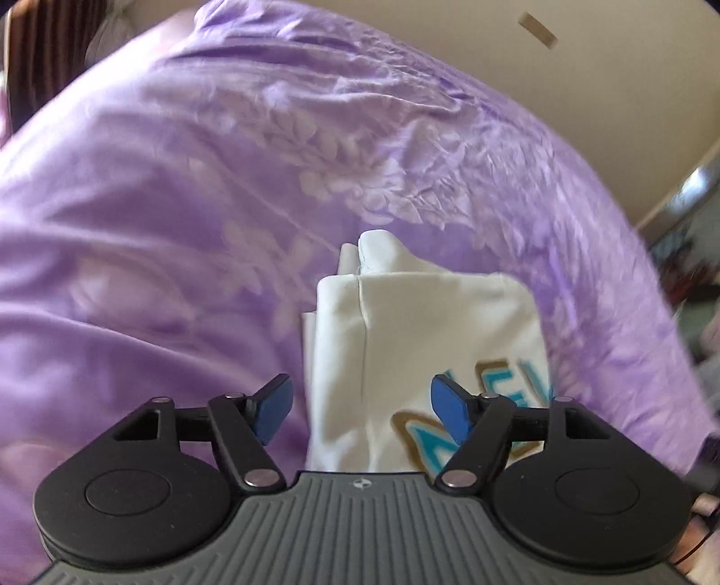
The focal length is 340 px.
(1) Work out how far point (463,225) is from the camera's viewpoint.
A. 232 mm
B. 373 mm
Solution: B
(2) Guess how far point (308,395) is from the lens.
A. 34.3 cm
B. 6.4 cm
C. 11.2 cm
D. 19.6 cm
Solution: D
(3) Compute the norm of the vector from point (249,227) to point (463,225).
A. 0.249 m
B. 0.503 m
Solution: A
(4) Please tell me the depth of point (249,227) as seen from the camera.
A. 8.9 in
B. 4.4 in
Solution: A
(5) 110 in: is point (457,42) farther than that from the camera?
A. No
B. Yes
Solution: A
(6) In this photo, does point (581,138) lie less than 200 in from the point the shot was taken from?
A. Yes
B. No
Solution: A
